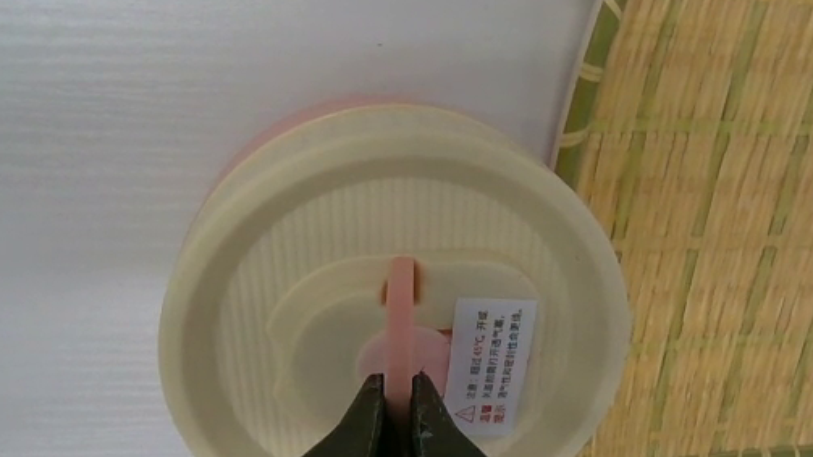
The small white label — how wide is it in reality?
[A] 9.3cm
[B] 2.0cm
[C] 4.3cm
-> B
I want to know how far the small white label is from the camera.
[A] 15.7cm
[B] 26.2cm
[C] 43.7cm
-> A
